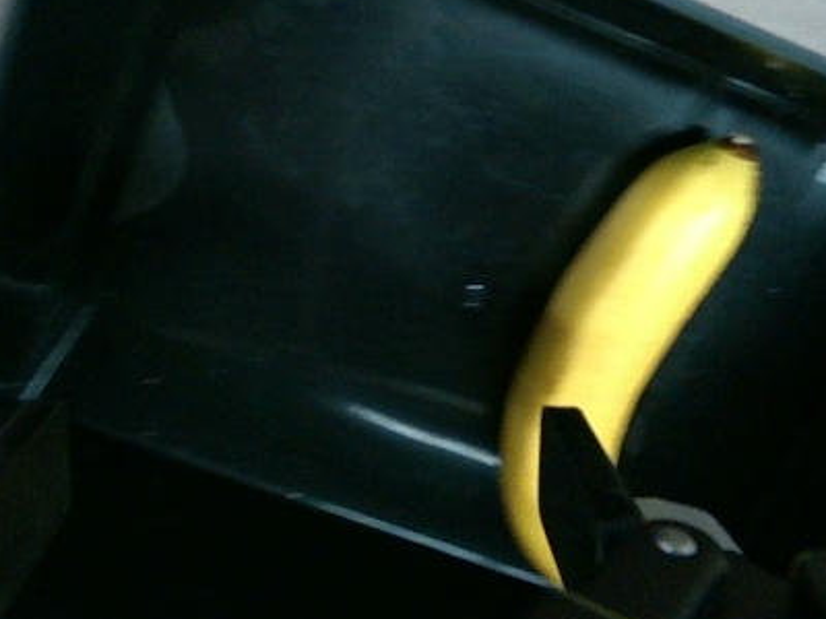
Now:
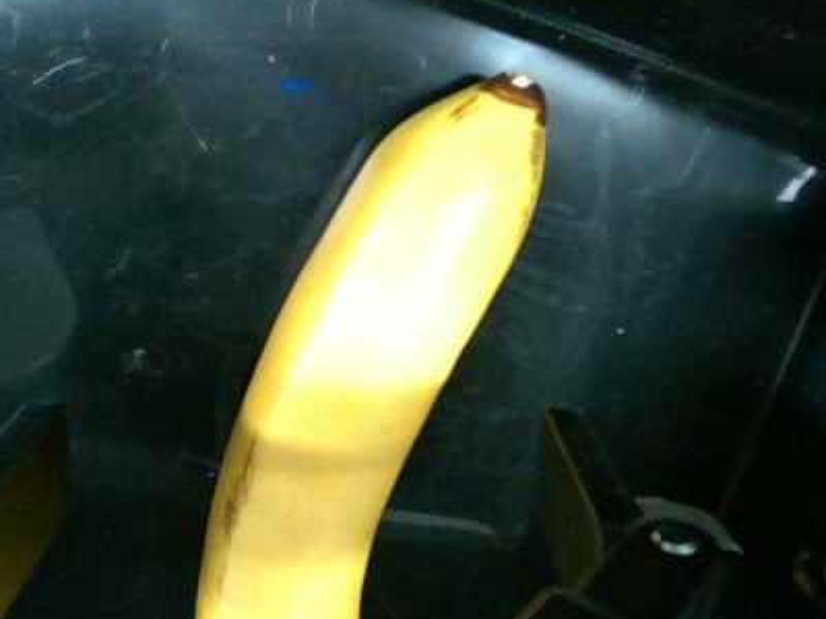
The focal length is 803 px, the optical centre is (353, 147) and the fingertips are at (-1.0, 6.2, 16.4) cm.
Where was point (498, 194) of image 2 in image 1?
[727, 212]
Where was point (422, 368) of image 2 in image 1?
[675, 307]
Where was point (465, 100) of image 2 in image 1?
[707, 153]
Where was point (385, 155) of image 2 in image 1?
[653, 185]
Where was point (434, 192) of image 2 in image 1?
[690, 210]
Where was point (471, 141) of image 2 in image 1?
[714, 181]
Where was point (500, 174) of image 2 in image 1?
[730, 200]
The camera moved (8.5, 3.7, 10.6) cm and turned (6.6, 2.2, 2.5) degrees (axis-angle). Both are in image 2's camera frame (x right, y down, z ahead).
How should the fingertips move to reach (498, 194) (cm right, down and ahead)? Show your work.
Same point in image 1: (727, 212)
Lens distortion: small
With the camera's turn undone = (727, 212) rotated by (-6.6, -2.2, -2.5) degrees = (700, 289)
Parallax in x = 700 - 498 = 202 px
Pixels from centre = 700 - 353 = 347 px
Depth = (focal length · move right - pixels from centre · move ahead) / parallax = (803 · 8.5 - 347 · 10.6) / 202 = (6825.5 - 3678.2) / 202 = 3147.3 / 202 = 15.6 cm
Right of the camera = (x - centre x) · depth / focal length = (498 - 353) · 15.6 / 803 = 2.8 cm
Down from the camera = (y - centre y) · depth / focal length = (194 - 147) · 15.6 / 803 = 0.9 cm
From the fingertips = (right, down, depth) - fingertips = (2.8, 0.9, 15.6) - (-1.0, 6.2, 16.4) = (3.8, -5.3, -0.8) cm
Would the fingertips close on that exact spot? no
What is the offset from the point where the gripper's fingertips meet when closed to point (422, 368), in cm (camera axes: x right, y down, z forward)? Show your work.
Same point in image 1: (675, 307)
Lens distortion: small
With the camera's turn undone = (675, 307) rotated by (-6.6, -2.2, -2.5) degrees = (657, 389)
Parallax in x = 657 - 422 = 235 px
Pixels from centre = 657 - 353 = 304 px
Depth = (focal length · move right - pixels from centre · move ahead) / parallax = (803 · 8.5 - 304 · 10.6) / 235 = (6825.5 - 3222.4) / 235 = 3603.1 / 235 = 15.3 cm
Right of the camera = (x - centre x) · depth / focal length = (422 - 353) · 15.3 / 803 = 1.3 cm
Down from the camera = (y - centre y) · depth / focal length = (368 - 147) · 15.3 / 803 = 4.2 cm
From the fingertips = (right, down, depth) - fingertips = (1.3, 4.2, 15.3) - (-1.0, 6.2, 16.4) = (2.3, -2.0, -1.1) cm
Would the fingertips close on that exact spot? no
